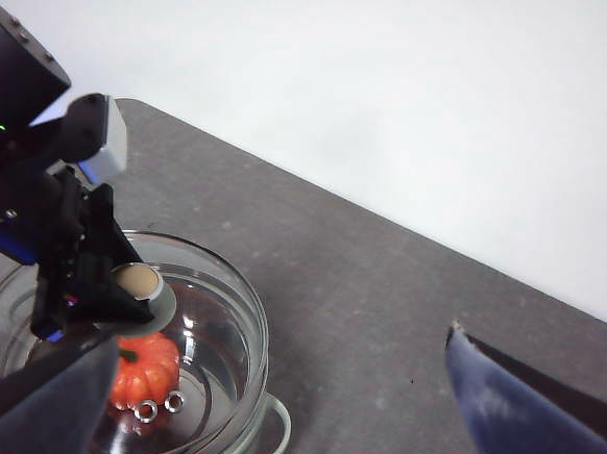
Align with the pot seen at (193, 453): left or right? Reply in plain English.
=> Pretty sure it's left.
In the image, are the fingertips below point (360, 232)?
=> Yes.
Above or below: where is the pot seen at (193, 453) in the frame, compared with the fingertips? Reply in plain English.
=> The pot seen at (193, 453) appears below the fingertips in the frame.
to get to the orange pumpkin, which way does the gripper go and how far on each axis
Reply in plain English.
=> Move 12.9 cm to the left, 19.6 cm down and 26.8 cm forward.
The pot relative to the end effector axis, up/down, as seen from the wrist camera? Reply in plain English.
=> 22.4 cm down.
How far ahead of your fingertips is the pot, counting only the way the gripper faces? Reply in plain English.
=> The pot is 18.4 cm ahead.
